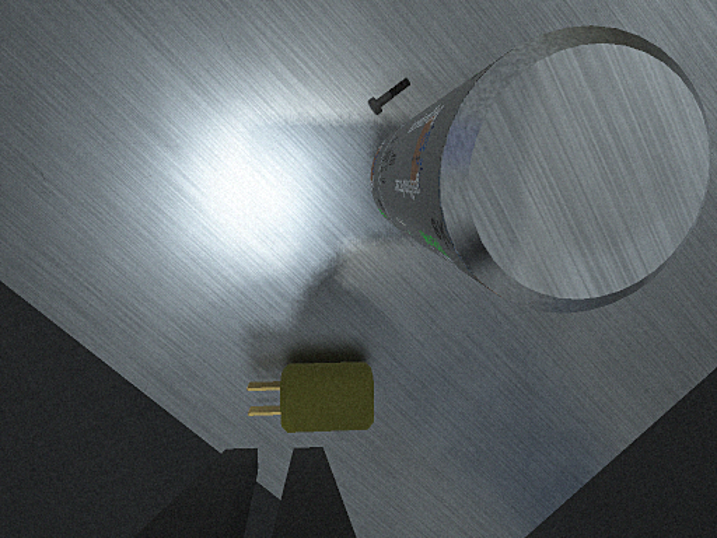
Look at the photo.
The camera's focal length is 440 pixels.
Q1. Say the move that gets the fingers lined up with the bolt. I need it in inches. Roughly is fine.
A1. 1 right, then 4 up

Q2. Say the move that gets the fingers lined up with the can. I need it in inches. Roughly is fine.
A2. 2 right, then 3 up

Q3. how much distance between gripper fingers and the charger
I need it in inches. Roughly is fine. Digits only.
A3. 4

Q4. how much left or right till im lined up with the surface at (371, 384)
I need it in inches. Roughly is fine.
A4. 1 right

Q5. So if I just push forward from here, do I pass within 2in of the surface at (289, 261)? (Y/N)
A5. Y

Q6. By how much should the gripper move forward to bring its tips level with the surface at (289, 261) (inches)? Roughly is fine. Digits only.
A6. 4

